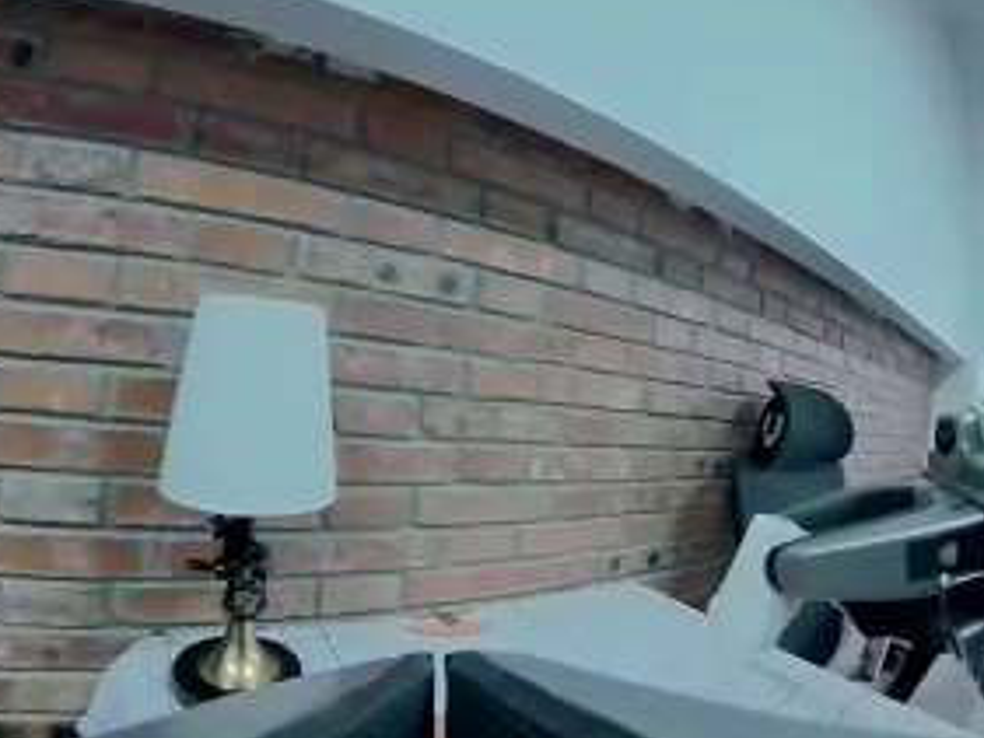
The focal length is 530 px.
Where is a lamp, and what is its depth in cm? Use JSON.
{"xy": [250, 435], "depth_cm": 41.3}
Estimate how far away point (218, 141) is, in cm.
53.3
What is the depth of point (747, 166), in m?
0.756
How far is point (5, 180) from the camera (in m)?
0.436
